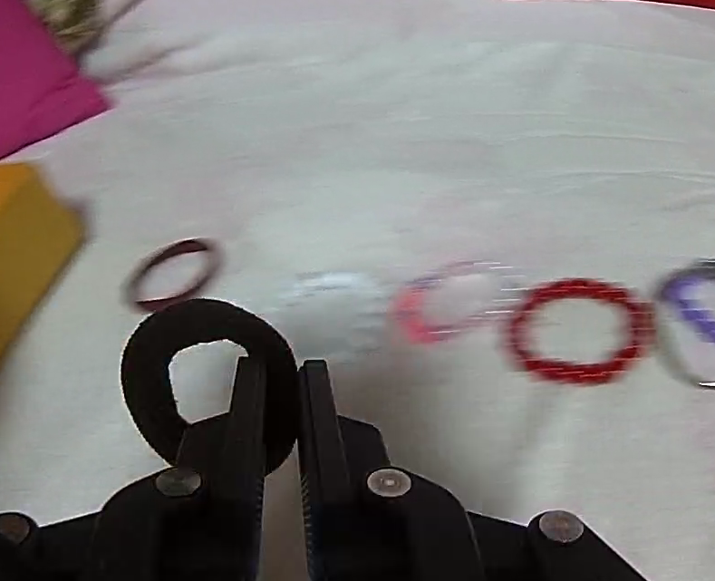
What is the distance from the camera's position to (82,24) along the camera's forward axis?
54.5cm

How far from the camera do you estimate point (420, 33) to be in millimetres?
501

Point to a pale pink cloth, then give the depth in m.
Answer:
[537, 151], 0.327 m

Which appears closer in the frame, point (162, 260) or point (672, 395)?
point (672, 395)

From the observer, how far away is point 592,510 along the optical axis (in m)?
0.180

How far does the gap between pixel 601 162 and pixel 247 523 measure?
0.308m

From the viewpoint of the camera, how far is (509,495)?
191 mm

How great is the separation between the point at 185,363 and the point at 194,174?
0.165m

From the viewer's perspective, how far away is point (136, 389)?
12.2 cm

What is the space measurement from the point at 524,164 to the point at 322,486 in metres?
0.280

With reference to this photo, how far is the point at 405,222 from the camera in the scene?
11.91 inches

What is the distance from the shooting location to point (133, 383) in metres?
0.122

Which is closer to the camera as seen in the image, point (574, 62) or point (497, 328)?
point (497, 328)

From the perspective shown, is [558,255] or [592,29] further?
[592,29]

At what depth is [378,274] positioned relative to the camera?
0.922ft

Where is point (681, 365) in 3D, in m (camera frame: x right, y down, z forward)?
(0.141, 0.036, 0.211)

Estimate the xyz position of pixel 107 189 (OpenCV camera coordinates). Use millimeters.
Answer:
(-185, -73, 379)

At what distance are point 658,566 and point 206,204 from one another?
31.6 centimetres
